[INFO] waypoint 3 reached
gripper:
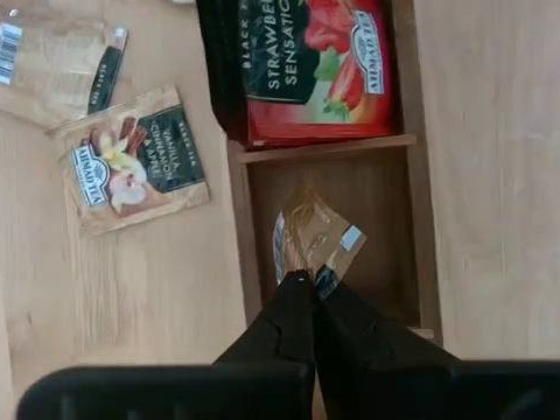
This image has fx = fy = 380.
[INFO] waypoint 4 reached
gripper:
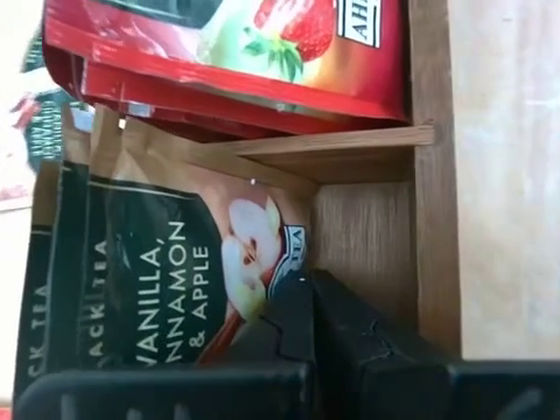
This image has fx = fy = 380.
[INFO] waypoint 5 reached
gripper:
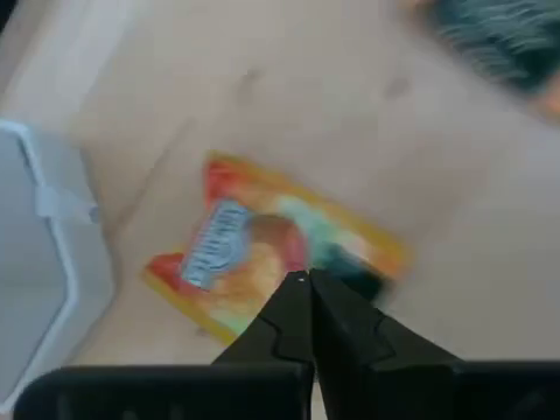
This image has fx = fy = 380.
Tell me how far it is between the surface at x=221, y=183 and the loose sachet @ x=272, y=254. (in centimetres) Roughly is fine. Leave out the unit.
3
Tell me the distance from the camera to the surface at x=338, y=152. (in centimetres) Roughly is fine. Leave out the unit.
13
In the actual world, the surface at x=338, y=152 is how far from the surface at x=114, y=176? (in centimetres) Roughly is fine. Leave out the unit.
9
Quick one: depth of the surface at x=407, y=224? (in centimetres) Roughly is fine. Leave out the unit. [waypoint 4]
12
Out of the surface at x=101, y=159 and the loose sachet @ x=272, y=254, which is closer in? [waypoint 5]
loose sachet @ x=272, y=254
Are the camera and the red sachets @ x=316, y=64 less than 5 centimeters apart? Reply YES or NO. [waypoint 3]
NO
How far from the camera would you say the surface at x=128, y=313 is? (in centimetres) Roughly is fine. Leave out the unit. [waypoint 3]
21
